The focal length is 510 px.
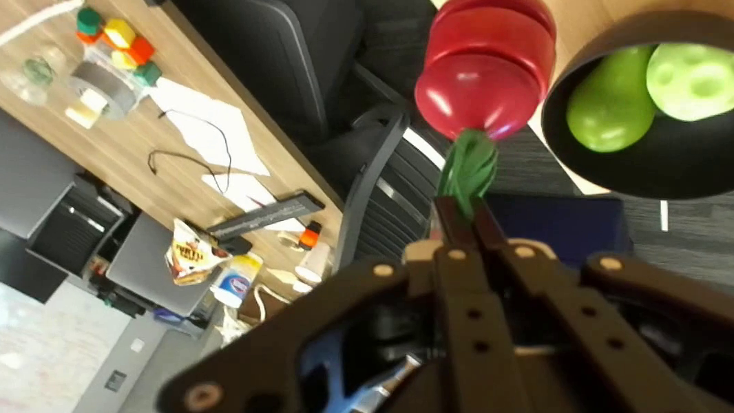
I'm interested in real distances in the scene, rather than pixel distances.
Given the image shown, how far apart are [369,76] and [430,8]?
0.32 meters

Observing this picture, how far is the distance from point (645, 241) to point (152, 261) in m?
2.10

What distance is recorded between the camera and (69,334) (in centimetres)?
421.9

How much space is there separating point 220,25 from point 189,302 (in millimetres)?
1436

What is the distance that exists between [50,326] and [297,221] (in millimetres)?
3657

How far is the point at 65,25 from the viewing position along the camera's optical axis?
108.0 cm

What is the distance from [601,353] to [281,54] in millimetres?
1293

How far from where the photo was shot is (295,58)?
1280 millimetres

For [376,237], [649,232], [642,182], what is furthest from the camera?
[649,232]

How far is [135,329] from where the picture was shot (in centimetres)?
456.9

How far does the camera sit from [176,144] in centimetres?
136.9

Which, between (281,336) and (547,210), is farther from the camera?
(547,210)

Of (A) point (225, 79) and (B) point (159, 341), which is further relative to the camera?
(B) point (159, 341)

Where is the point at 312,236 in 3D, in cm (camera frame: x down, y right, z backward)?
(8.7, -15.7, -145.9)

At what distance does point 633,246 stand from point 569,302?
229.6cm

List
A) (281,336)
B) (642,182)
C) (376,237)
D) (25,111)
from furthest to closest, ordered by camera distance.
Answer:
(25,111), (376,237), (642,182), (281,336)

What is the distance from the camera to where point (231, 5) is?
3.959 ft

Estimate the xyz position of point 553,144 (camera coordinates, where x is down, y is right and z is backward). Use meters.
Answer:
(-0.051, 0.155, -0.418)

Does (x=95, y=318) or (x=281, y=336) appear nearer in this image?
(x=281, y=336)

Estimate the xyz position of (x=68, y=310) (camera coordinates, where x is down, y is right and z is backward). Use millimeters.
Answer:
(854, -2433, -4201)

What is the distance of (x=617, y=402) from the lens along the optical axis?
75mm

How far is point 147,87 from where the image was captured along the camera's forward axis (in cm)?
109.7

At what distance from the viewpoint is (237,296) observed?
202.3 cm
